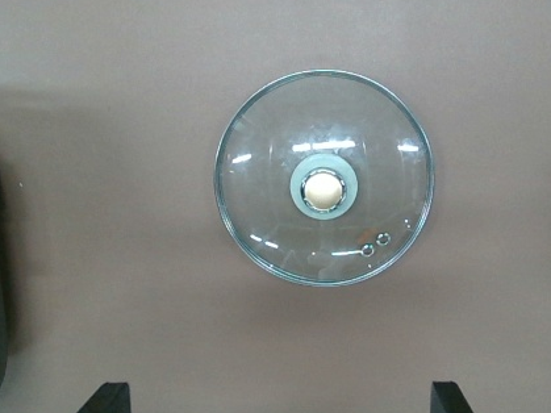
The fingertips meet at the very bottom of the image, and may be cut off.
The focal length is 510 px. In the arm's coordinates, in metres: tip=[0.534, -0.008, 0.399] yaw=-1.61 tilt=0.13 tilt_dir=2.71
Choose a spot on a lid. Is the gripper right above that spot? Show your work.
Lid: at (324, 175)
Spot straight below the gripper: (321, 190)
Offset right in the image ≈ 0.002 m
Offset up in the image ≈ 0.014 m
Image right, in the arm's axes = (cos(yaw), sin(yaw)) = (cos(-1.61), sin(-1.61)) = (-0.039, -0.999)
Image up, in the arm's axes = (-sin(yaw), cos(yaw)) = (0.999, -0.039)
Move = offset right × image right + offset up × image up = 0.002 × (-0.039, -0.999) + 0.014 × (0.999, -0.039) = (0.014, -0.003) m
Target = tip + move = (0.534, -0.008) + (0.014, -0.003) = (0.548, -0.011) m
Length of the move = √(0.014² + (-0.003)²) = 0.014 m
Lined up (within 0.02 m)? 0.014 < 0.02, so yes
